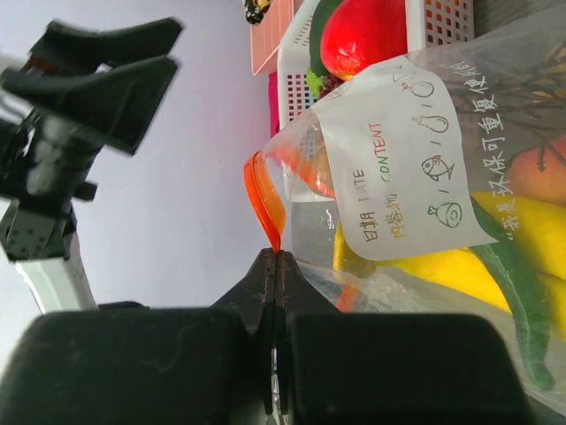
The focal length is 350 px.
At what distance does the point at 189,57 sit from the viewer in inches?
33.55

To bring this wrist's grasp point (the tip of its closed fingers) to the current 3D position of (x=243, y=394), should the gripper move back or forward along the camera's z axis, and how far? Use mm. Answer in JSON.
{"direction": "back", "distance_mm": 94}

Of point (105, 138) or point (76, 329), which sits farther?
point (105, 138)

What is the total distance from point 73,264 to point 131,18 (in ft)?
2.17

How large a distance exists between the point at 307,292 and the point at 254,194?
0.06m

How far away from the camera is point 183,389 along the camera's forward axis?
0.03m

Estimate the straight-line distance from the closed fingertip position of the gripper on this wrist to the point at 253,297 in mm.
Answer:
61

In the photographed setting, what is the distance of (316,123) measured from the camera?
0.15 m

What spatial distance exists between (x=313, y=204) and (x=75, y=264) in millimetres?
387

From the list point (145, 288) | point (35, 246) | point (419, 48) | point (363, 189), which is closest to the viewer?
point (363, 189)

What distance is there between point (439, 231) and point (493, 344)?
117 millimetres

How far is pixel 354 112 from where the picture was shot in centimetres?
15.0

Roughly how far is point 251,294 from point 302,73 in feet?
1.78

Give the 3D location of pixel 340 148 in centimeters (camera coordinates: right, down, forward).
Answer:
(2.3, -2.6, 14.3)

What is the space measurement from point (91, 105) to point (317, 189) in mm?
218

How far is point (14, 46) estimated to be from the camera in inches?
29.30

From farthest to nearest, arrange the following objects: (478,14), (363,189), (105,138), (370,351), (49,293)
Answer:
(49,293), (478,14), (105,138), (363,189), (370,351)

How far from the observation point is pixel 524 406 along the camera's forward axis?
30 mm

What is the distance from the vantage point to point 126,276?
0.86 m

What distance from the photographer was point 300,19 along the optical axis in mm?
513

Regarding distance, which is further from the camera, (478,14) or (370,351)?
(478,14)

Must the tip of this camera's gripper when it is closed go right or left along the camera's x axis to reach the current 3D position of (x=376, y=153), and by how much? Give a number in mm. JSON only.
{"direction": "right", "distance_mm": 40}

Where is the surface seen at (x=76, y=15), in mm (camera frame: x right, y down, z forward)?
(-468, -443, 772)

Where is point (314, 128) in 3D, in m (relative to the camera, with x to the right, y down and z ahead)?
(0.013, -0.036, 0.149)

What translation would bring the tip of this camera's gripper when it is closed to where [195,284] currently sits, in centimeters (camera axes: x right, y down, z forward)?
(-23.2, 17.4, 76.8)

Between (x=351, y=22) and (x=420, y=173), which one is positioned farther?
(x=351, y=22)

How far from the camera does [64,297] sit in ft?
1.38
